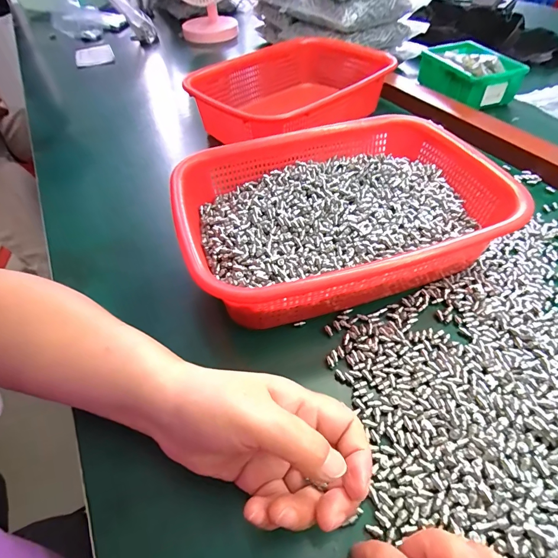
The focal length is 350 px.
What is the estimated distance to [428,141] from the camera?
381mm

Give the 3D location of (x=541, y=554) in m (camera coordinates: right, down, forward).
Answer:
(0.141, 0.149, 0.186)

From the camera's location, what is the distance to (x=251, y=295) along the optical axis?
228 mm

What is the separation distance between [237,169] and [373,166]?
0.490 ft

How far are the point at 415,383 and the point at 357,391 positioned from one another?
44mm

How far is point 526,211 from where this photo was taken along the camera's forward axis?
27.4 centimetres

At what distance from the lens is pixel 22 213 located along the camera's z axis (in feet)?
2.751

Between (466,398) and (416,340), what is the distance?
54 millimetres

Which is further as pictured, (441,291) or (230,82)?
(230,82)

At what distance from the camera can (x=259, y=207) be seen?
1.088ft

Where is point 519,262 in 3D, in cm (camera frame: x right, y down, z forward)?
(22.9, -1.6, 33.0)

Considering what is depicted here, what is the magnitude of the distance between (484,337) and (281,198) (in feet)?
0.715

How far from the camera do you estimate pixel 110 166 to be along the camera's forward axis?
1.657ft

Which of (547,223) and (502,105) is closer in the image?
(547,223)

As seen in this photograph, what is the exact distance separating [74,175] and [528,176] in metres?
0.605

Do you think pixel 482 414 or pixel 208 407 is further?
pixel 482 414

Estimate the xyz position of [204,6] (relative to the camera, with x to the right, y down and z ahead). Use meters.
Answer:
(-0.185, -0.679, 0.862)

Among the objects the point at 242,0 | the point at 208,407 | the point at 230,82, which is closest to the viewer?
the point at 208,407

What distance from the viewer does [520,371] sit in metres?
0.255

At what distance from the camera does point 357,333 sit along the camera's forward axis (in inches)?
11.26

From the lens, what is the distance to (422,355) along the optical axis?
27.0 cm

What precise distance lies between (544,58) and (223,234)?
736 millimetres

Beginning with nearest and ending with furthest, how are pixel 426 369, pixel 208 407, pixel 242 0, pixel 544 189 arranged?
pixel 208 407 → pixel 426 369 → pixel 544 189 → pixel 242 0
